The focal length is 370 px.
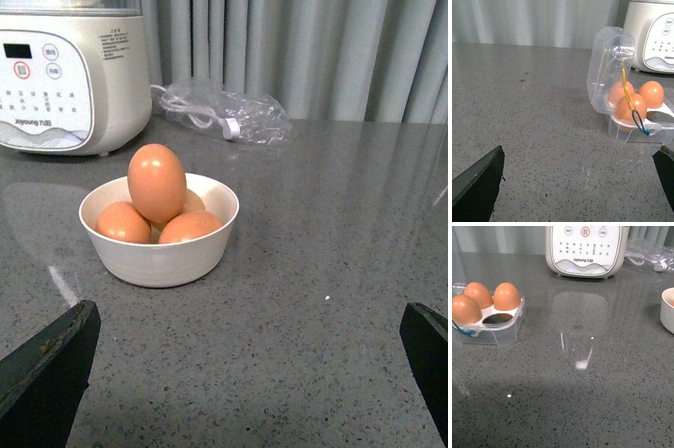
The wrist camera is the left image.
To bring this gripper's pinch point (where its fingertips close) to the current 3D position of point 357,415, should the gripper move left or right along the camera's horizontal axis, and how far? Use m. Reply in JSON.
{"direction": "right", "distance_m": 0.063}

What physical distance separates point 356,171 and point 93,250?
34.1cm

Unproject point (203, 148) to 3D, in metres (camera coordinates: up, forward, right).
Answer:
(0.109, 0.539, -0.031)

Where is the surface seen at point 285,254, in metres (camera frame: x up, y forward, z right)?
(-0.025, 0.313, 0.051)

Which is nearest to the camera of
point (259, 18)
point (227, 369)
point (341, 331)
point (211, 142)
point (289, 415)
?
point (289, 415)

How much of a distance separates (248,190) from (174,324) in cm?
21.6

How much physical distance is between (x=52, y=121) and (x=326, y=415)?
1.348ft

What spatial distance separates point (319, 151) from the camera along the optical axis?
0.547 metres

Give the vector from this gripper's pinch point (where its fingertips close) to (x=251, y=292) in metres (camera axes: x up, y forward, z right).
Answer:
(-0.026, 0.168, 0.015)

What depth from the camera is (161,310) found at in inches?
9.79

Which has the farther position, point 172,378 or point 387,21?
point 387,21

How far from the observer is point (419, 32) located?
24.61 inches

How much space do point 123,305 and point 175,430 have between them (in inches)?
3.85

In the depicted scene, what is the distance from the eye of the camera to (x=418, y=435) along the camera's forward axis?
0.181 m

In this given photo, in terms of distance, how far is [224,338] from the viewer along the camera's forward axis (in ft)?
0.754

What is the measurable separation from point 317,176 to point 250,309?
0.258 metres

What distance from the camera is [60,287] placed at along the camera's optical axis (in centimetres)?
26.5

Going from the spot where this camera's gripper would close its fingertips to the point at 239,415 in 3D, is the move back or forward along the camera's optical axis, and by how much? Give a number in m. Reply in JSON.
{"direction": "forward", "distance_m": 0.086}

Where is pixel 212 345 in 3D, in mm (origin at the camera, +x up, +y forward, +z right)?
(-73, 224, -7)

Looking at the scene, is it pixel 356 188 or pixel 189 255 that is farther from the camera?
pixel 356 188

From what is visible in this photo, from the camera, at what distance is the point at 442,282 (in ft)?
0.939

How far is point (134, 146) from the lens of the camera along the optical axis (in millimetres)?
536

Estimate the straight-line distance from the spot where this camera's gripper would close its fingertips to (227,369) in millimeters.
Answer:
124

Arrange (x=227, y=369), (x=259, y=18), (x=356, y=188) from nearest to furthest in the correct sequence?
(x=227, y=369) < (x=356, y=188) < (x=259, y=18)

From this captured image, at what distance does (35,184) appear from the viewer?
41.6cm

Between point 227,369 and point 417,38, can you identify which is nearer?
point 227,369

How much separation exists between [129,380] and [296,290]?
133mm
